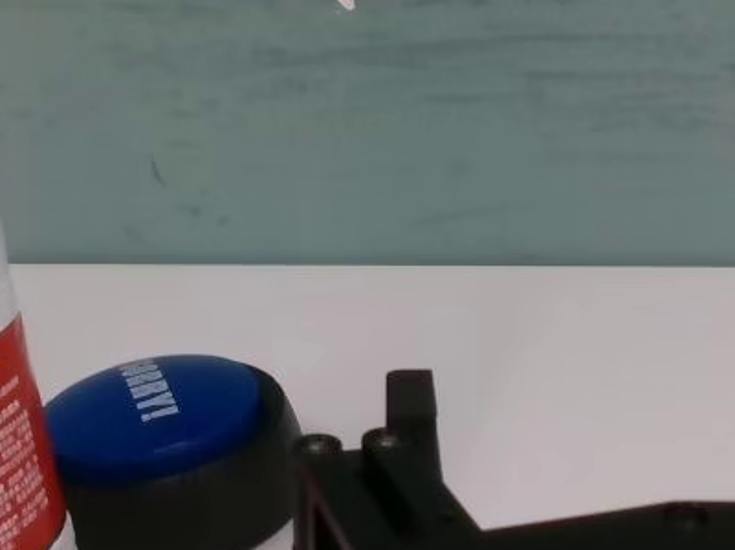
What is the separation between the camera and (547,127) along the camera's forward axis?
0.47 m

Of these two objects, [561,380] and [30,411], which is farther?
[561,380]

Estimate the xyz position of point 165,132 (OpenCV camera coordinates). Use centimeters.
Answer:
(-9.5, -6.7, 52.1)

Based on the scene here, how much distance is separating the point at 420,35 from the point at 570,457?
206 mm

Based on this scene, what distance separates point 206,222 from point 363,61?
0.377ft

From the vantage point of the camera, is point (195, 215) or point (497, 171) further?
point (195, 215)

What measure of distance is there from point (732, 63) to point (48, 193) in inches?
12.85

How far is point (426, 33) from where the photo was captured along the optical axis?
469mm

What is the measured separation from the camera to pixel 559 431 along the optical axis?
0.36m

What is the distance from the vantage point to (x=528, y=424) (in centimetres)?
36.5

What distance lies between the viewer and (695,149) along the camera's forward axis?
0.46m

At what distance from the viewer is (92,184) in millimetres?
543

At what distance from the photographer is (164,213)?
0.54 meters

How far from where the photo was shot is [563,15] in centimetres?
45.1

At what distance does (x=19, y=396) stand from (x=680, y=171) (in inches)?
12.19

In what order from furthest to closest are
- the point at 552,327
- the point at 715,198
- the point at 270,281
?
the point at 270,281
the point at 715,198
the point at 552,327

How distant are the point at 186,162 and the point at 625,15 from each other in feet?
0.70

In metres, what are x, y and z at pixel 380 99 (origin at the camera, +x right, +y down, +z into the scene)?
(0.006, -0.077, 0.486)

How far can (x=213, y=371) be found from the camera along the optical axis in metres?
0.34

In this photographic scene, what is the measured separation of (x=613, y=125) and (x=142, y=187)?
22.5 cm

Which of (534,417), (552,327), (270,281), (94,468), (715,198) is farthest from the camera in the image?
(270,281)

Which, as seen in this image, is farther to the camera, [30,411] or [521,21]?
[521,21]

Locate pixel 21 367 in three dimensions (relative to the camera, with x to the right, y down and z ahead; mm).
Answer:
(-76, 20, 245)
